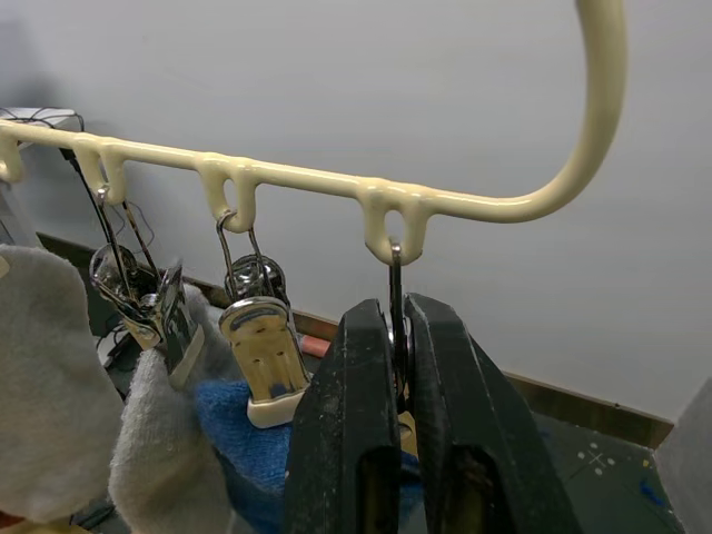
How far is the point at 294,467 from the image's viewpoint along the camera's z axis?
6.1 centimetres

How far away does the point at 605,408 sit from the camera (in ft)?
2.920

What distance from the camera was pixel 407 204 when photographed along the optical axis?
0.328ft

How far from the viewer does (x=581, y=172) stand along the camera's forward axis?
8.5 centimetres

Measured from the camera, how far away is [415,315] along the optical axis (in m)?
0.088

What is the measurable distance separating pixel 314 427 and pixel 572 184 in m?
0.068

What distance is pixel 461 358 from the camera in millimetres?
74

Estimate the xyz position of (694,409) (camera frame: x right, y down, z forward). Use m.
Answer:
(0.614, 0.263, 0.780)

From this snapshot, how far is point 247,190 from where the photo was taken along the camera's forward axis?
0.119 m

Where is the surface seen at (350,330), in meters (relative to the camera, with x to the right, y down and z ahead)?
(-0.001, 0.012, 0.081)

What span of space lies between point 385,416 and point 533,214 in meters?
0.057

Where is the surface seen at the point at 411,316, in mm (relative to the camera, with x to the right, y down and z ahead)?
(11, 11, 90)

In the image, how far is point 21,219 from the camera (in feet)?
2.945

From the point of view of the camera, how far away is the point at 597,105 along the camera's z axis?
0.078m

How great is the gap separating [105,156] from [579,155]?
0.414 feet
